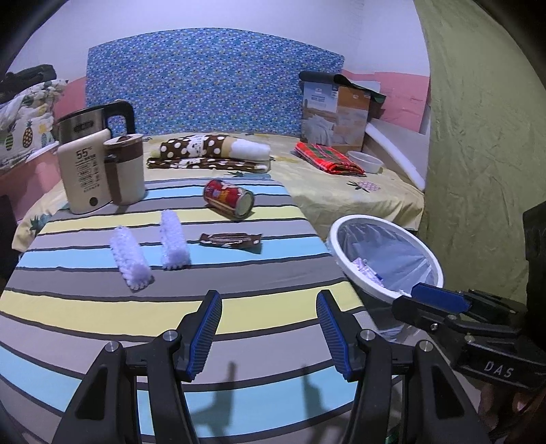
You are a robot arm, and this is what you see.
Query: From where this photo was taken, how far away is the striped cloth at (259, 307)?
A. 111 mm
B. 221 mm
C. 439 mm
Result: B
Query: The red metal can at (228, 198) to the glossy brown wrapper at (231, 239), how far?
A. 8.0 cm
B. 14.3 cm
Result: A
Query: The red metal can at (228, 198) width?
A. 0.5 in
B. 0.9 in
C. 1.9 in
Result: C
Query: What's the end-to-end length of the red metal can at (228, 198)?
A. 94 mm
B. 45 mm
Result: A
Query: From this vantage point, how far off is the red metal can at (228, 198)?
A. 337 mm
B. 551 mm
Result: A
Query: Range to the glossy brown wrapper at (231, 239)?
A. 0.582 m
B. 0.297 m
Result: B
